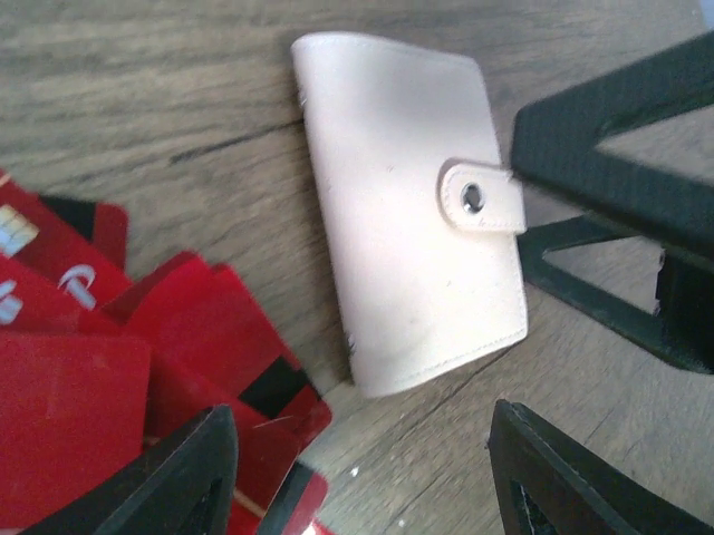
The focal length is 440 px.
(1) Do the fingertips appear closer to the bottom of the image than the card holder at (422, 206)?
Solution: Yes.
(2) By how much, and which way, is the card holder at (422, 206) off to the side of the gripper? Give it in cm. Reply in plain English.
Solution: In the left-right direction, the card holder at (422, 206) is displaced from the claw by 1.8 centimeters to the right.
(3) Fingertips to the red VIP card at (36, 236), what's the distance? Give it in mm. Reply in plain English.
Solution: Right now, the red VIP card at (36, 236) is 82 millimeters from the gripper tips.
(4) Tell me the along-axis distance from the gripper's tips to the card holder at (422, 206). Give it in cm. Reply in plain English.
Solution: The gripper's remaining advance to be level with the card holder at (422, 206) is 5.8 centimeters.
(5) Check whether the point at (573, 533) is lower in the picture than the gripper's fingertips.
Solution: Yes.
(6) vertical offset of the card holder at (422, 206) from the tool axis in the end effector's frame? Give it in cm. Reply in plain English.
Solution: For the arm to point straight at the card holder at (422, 206), its up/down shift in the gripper's own frame is 3.3 centimeters up.
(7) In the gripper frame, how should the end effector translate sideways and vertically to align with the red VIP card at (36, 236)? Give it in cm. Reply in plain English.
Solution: Aligning the claw with the red VIP card at (36, 236) in the gripper frame takes 7.0 centimeters to the left and 3.9 centimeters up.
